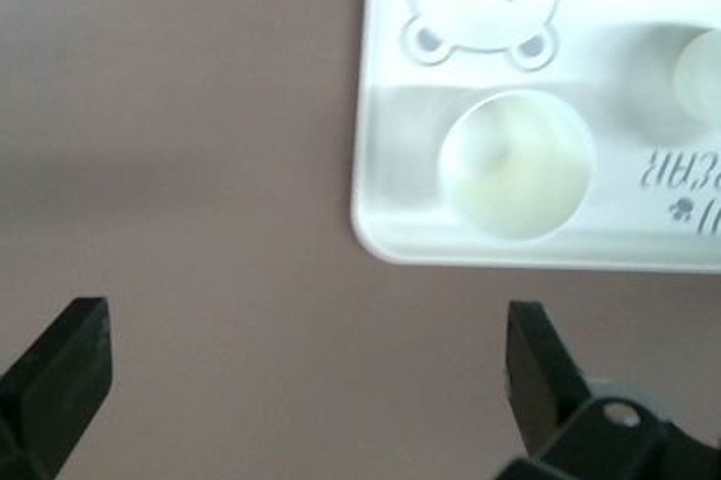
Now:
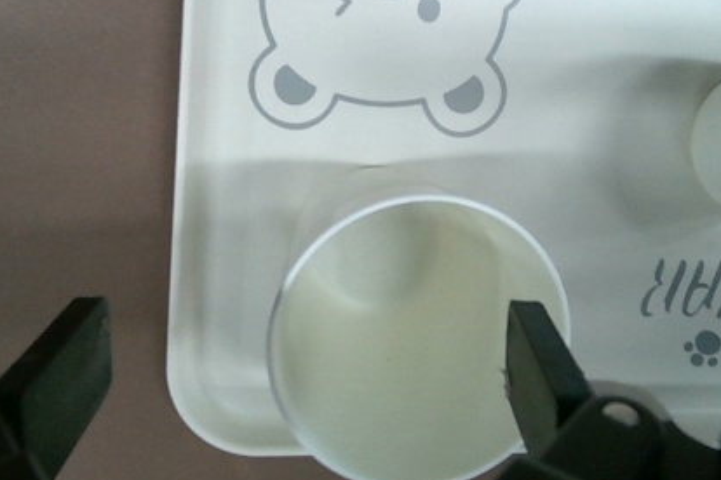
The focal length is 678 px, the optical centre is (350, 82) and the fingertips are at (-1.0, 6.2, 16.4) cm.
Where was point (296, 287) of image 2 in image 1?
[431, 161]
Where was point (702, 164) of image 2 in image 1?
[680, 90]
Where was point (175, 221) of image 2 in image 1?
[357, 123]
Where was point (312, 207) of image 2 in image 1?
[440, 114]
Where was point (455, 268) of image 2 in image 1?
[526, 152]
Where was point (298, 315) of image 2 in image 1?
[432, 179]
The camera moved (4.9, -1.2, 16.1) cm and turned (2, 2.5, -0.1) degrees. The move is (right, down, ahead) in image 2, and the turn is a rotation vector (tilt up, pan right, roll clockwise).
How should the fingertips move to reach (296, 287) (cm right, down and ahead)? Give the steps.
Same point in image 1: (431, 161)
Lens distortion: small
With the camera's turn undone = (431, 161) rotated by (-2, -2.5, 0.1) degrees = (401, 185)
Disparity in x = 401 - 296 = 105 px
Pixels from centre = 401 - 350 = 51 px
Depth = (focal length × move right - pixels from centre × move ahead) / disparity = (678 × 4.9 - 51 × 16.1) / 105 = (3322.2 - 821.1) / 105 = 2501.1 / 105 = 23.8 cm
Right of the camera = (x - centre x) × depth / focal length = (296 - 350) × 23.8 / 678 = -1.9 cm
Down from the camera = (y - centre y) × depth / focal length = (287 - 82) × 23.8 / 678 = 7.2 cm
From the fingertips = (right, down, depth) - fingertips = (-1.9, 7.2, 23.8) - (-1.0, 6.2, 16.4) = (-0.9, 1.0, 7.4) cm
Between the fingers? no
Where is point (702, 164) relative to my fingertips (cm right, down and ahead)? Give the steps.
Same point in image 1: (680, 90)
Lens distortion: small
With the camera's turn undone = (680, 90) rotated by (-2, -2.5, 0.1) degrees = (644, 114)
Disparity in x = 644 - 702 = -58 px
Pixels from centre = 644 - 350 = 294 px
Depth = (focal length × move right - pixels from centre × move ahead) / disparity = (678 × 4.9 - 294 × 16.1) / (-58) = (3322.2 - 4733.4) / (-58) = -1411.2 / (-58) = 24.3 cm
Right of the camera ≈ 12.8 cm
Down from the camera ≈ 3.0 cm
From the fingertips = (right, down, depth) - fingertips = (12.8, 3.0, 24.3) - (-1.0, 6.2, 16.4) = (13.8, -3.2, 7.9) cm
Between the fingers? no
